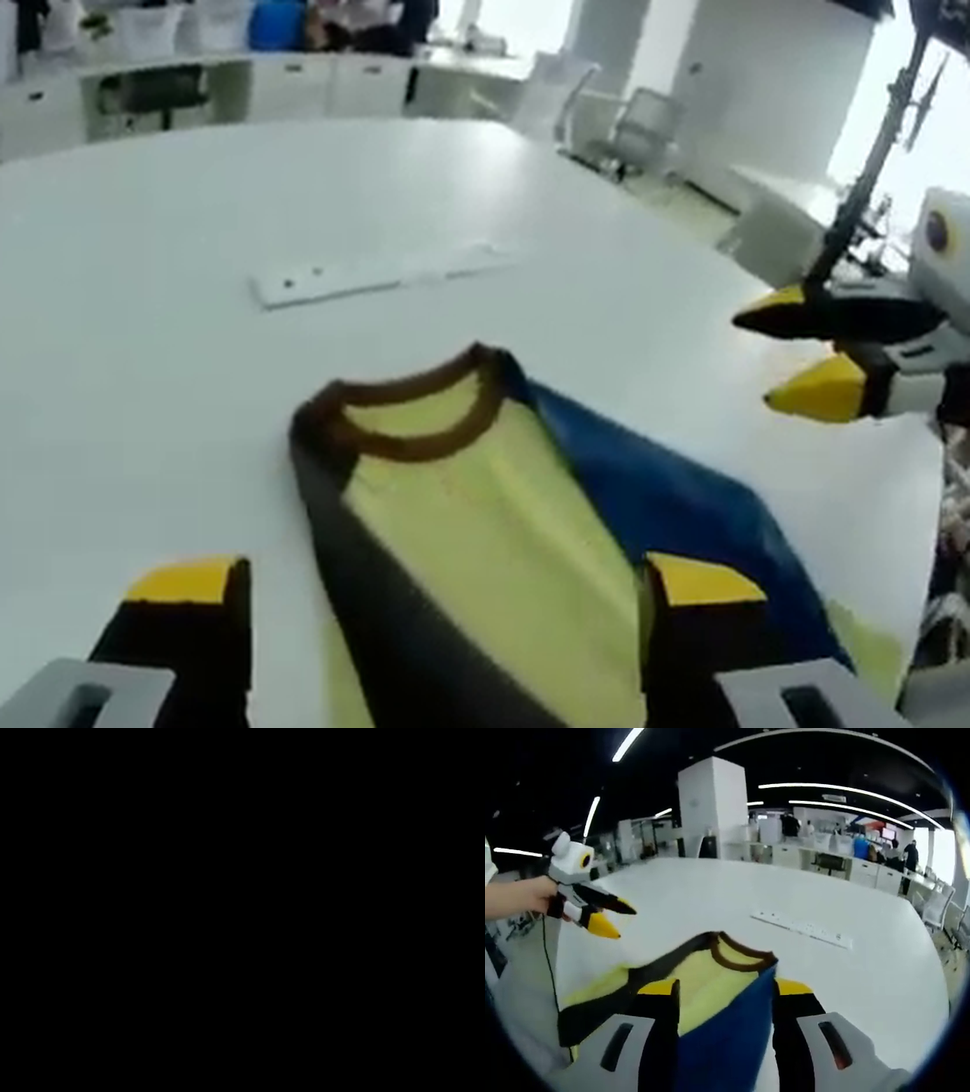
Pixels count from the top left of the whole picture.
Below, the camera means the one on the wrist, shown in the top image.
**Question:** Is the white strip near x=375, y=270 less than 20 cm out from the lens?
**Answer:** no

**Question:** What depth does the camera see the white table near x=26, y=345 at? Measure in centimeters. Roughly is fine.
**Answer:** 27 cm

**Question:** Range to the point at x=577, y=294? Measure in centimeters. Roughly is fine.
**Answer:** 52 cm

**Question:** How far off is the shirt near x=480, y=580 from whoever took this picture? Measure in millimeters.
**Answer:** 245 mm

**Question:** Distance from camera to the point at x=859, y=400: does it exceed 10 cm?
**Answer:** yes

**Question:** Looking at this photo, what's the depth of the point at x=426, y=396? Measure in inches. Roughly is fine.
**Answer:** 13 in

